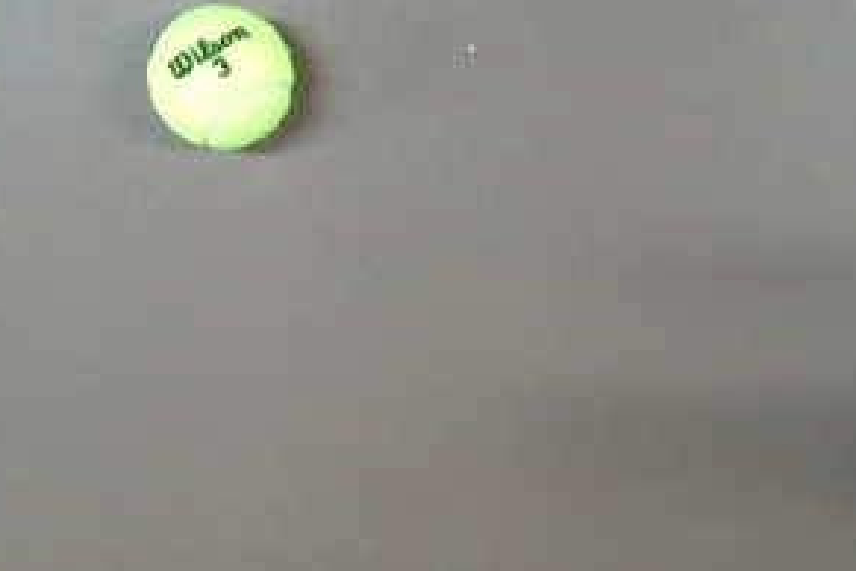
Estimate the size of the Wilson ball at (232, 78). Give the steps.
Physical span ≈ 6.9 cm
Endpoints: (147, 62), (294, 91)
Apparent span = √((294 - 147)² + (91 - 62)²) = 150 px
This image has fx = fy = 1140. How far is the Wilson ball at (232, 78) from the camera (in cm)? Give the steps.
Distance = focal length × physical span / apparent span = 1140 × 6.9 / 150 = 52.4 cm
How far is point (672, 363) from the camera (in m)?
0.60
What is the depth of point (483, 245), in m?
0.59
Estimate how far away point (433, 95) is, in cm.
58.1
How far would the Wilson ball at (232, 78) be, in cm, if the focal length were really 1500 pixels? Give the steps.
Distance = focal length × physical span / apparent span = 1500 × 6.9 / 150 = 69.0 cm
